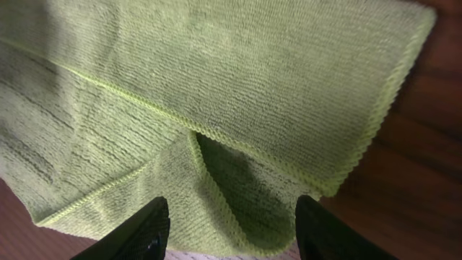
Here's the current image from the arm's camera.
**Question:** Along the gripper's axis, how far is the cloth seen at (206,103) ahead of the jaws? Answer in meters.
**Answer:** approx. 0.054m

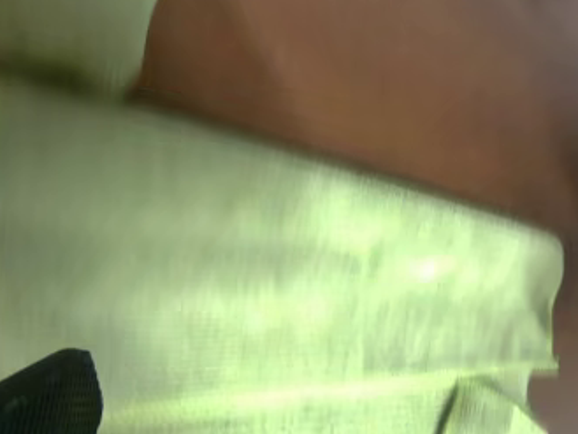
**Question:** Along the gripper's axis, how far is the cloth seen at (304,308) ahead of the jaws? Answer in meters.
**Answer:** approx. 0.114m

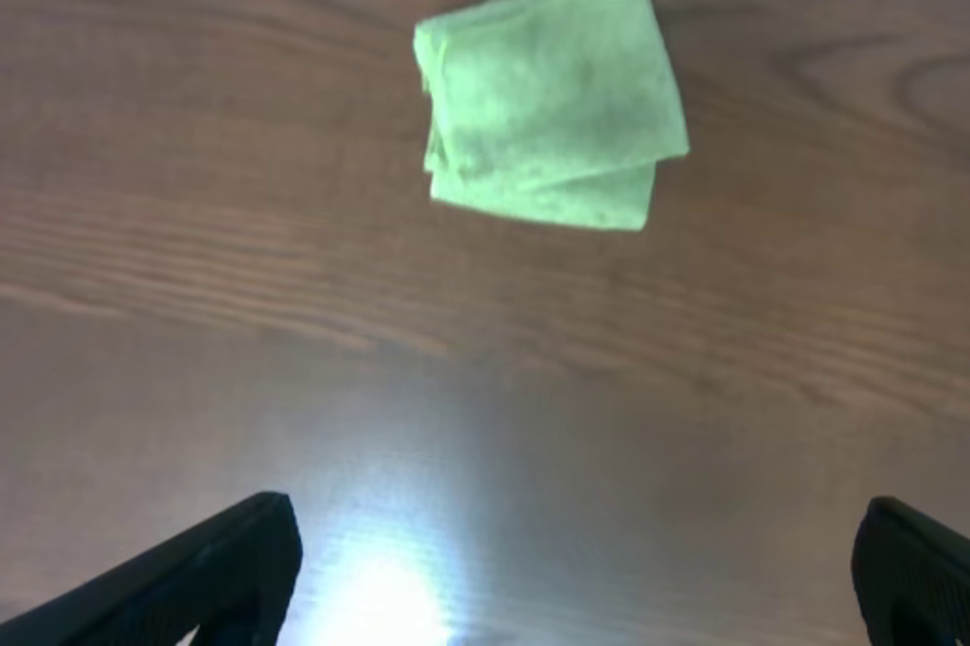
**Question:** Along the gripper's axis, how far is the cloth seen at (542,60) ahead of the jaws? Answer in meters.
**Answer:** approx. 0.345m

